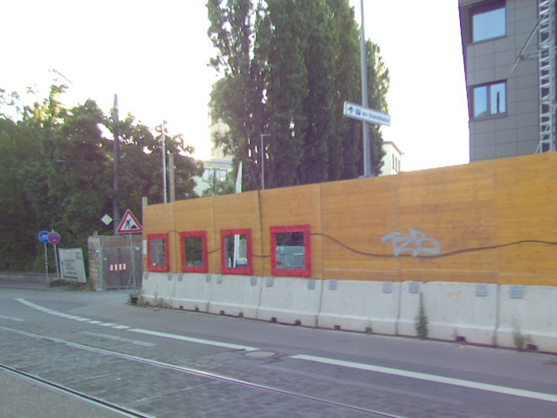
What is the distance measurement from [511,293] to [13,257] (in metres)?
41.3

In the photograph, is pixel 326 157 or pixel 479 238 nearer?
pixel 479 238

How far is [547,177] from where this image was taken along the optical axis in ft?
25.1

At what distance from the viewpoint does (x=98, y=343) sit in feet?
33.1

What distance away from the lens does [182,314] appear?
14760 mm

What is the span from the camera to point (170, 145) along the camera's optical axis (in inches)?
1167

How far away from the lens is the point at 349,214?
422 inches

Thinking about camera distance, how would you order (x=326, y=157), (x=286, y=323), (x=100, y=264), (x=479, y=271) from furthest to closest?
(x=326, y=157), (x=100, y=264), (x=286, y=323), (x=479, y=271)

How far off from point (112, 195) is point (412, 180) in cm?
2265

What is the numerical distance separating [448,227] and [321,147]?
3312 centimetres

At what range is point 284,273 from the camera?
39.4ft

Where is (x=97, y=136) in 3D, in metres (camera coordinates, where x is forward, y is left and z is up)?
(30.21, 9.46, 3.66)

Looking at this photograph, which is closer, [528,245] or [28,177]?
[528,245]

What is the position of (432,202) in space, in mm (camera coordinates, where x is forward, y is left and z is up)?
(9284, -2759, 123)

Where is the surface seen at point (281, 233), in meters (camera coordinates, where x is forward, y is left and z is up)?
(12.14, -0.10, -0.54)

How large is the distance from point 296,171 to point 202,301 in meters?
29.5

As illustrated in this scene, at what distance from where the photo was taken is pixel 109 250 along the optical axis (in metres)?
26.9

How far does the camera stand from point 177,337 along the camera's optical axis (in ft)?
34.6

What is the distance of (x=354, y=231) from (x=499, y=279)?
10.4ft

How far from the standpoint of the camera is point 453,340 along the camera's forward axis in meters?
8.63

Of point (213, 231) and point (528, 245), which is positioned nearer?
point (528, 245)

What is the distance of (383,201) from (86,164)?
77.9 ft

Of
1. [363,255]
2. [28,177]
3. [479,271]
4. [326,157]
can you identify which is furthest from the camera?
[326,157]
